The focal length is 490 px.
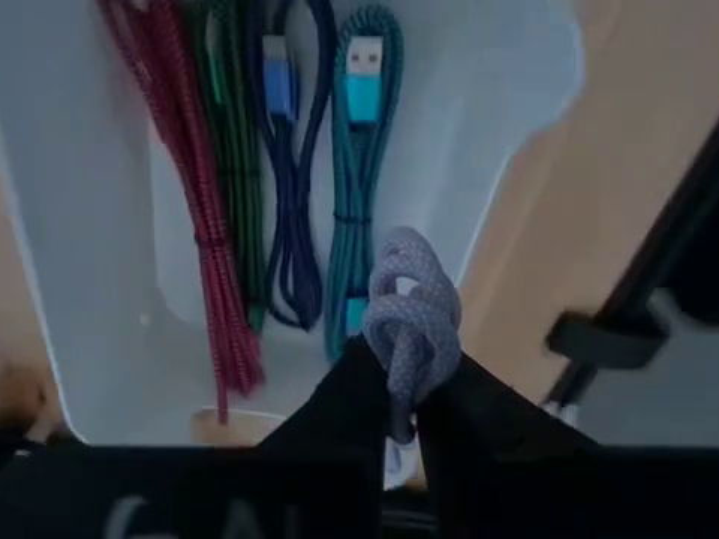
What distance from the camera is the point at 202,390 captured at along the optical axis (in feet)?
0.77

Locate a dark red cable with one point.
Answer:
(184,178)

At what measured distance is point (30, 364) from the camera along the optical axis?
27.9 cm

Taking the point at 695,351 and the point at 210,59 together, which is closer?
the point at 210,59

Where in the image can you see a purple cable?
(291,178)

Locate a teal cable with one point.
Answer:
(361, 178)

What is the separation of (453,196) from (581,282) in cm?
9.6

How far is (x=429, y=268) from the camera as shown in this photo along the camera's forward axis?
0.303 ft

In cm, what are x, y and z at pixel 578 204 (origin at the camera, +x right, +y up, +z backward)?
(10.1, 3.0, -22.3)

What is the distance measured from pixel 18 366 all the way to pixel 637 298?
1.142 ft

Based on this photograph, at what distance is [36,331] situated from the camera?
0.27 m

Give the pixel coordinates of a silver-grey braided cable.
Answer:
[414, 324]

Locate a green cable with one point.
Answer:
[234, 165]

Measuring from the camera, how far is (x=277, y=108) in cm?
17.2

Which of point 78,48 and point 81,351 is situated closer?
point 78,48

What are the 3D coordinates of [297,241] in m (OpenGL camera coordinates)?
(-0.027, 0.012, -0.209)

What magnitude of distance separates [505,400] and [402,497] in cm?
31.1

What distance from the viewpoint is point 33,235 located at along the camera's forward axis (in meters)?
0.14

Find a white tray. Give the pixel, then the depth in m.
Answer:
(60, 225), 0.149 m

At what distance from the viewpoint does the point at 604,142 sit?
20.7 centimetres

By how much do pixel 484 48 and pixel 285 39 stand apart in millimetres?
72

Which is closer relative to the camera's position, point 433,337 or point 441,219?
point 433,337

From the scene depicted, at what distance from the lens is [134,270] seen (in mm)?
209
